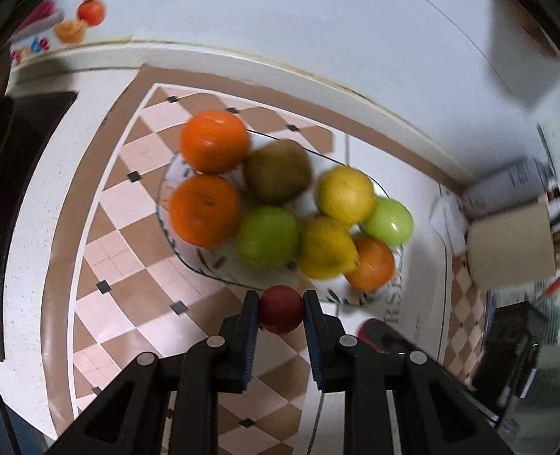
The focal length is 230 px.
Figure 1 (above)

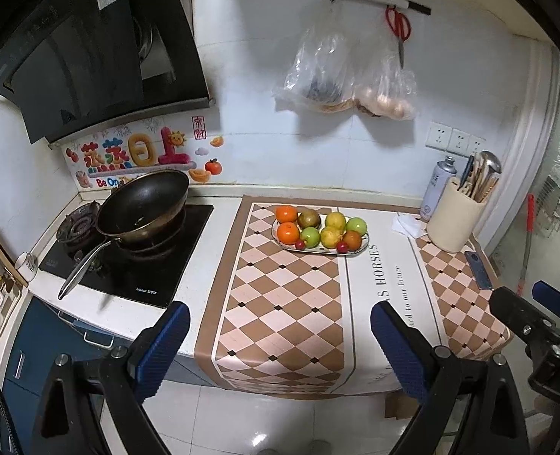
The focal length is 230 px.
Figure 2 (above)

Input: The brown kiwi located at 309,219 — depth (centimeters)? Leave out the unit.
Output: 64.7
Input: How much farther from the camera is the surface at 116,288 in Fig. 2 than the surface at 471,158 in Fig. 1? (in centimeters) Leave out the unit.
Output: 17.7
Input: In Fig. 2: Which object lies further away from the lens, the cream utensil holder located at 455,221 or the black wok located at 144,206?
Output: black wok
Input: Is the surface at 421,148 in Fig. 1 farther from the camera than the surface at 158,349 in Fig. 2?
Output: yes
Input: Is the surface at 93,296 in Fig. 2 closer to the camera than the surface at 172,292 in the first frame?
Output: no
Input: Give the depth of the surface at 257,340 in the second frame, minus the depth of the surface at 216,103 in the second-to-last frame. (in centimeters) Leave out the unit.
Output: 17.6
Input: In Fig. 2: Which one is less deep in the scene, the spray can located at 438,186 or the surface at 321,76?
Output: surface at 321,76
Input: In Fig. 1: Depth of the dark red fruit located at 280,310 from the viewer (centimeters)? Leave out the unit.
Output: 10.7
